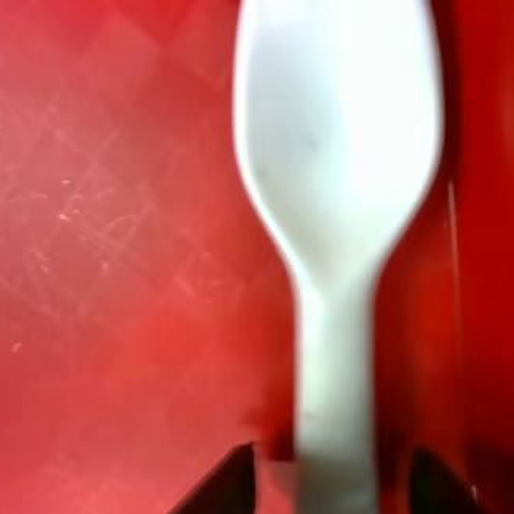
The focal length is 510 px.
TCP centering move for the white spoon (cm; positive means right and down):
(0.1, -6.7)
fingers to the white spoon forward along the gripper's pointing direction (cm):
1.3
